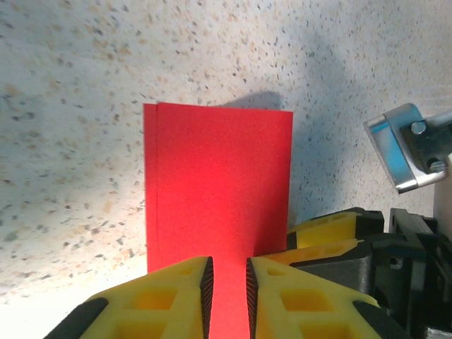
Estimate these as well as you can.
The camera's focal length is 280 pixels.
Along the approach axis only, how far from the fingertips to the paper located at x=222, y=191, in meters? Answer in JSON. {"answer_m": 0.065}
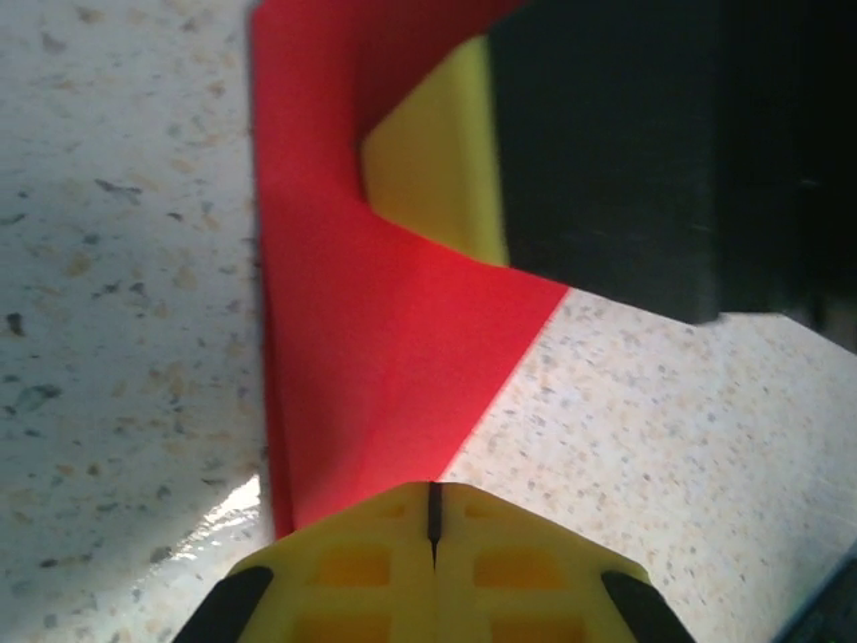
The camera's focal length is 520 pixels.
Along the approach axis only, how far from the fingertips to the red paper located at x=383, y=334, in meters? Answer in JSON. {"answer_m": 0.036}
